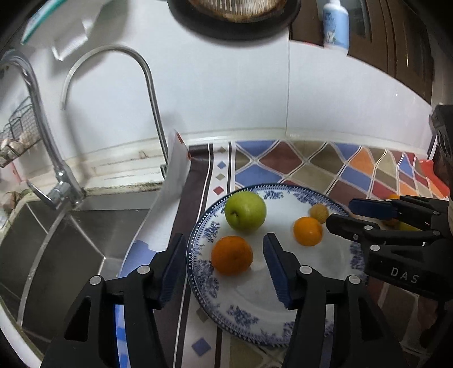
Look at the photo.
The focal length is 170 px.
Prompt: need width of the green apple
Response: 1.9 inches

